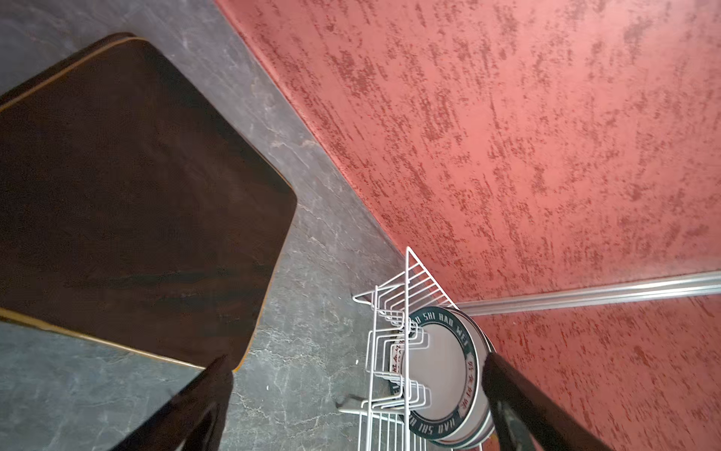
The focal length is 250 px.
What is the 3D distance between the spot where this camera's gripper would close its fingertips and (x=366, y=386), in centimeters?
36.8

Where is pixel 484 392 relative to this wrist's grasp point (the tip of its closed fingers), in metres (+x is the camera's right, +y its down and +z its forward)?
(0.049, 0.008, 0.001)

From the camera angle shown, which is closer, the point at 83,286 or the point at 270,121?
the point at 83,286

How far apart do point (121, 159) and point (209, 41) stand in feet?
0.674

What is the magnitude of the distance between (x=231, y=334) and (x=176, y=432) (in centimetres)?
17.7

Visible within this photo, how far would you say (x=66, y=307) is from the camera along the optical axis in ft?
0.500

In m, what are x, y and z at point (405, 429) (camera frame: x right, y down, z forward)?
(0.050, 0.199, 0.263)

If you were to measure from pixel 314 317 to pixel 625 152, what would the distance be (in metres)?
0.541

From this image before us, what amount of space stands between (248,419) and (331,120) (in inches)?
16.23

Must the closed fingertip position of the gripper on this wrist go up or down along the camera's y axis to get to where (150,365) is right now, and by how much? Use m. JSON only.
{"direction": "down", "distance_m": 0.051}

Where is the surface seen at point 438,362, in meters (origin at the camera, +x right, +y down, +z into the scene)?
(0.132, 0.210, 0.412)

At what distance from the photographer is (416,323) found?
18.62 inches

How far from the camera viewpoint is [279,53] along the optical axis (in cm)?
38.9

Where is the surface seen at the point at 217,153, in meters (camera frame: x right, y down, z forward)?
(-0.141, -0.067, 0.255)

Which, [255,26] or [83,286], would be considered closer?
[83,286]

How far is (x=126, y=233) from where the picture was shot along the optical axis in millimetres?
182

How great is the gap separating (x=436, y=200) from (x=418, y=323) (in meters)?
0.237

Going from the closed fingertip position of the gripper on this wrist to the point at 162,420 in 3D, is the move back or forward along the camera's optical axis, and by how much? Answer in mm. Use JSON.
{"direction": "back", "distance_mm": 28}

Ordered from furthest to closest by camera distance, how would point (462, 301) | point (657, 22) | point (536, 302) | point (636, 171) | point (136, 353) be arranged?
point (462, 301) > point (536, 302) > point (636, 171) > point (657, 22) > point (136, 353)

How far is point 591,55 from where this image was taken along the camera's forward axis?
1.058ft

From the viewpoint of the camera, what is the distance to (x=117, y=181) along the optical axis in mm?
183

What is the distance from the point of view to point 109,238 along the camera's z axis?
0.173 metres

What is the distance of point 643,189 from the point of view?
1.473ft

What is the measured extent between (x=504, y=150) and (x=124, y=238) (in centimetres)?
50.6

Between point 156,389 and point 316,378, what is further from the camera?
point 316,378

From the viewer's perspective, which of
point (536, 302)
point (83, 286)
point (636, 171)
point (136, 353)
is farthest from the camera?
point (536, 302)

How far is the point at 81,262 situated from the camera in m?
0.161
